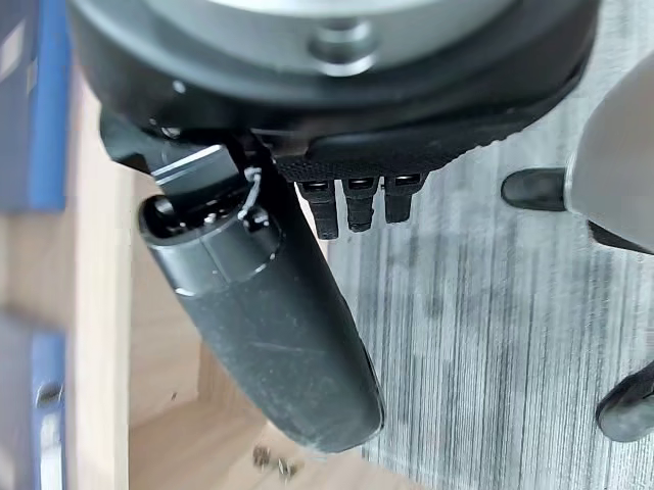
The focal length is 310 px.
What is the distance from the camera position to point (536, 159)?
1.828 ft

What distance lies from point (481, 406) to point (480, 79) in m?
0.71

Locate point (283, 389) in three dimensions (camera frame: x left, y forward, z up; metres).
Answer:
(0.010, 0.076, -0.033)

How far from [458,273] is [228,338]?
2.061 ft

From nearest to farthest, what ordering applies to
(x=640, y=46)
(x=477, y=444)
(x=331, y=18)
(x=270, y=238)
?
(x=331, y=18) → (x=270, y=238) → (x=640, y=46) → (x=477, y=444)

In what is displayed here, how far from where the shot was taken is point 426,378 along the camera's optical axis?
2.167 feet

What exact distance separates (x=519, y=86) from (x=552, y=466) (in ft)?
2.45

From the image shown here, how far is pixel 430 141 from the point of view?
0.06m

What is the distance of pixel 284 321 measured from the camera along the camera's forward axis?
0.07 metres

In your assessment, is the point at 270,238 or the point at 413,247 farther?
the point at 413,247

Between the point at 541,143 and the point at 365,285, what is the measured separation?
0.44 metres

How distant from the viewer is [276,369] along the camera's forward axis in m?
0.07

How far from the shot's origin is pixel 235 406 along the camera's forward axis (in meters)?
0.70

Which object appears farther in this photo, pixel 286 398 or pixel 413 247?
pixel 413 247

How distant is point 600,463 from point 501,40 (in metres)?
0.76

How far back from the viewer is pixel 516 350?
1.895 ft

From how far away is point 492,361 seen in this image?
1.963 ft

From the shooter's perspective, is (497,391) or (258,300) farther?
(497,391)

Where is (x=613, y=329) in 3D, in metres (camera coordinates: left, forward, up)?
(-0.475, 0.509, -0.121)

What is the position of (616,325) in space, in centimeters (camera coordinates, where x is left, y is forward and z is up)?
(-47.9, 50.6, -11.4)

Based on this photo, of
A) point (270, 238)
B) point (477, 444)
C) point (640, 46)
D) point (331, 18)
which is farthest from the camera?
point (477, 444)

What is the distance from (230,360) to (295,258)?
0.03 metres

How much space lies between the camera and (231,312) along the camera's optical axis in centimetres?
6.5
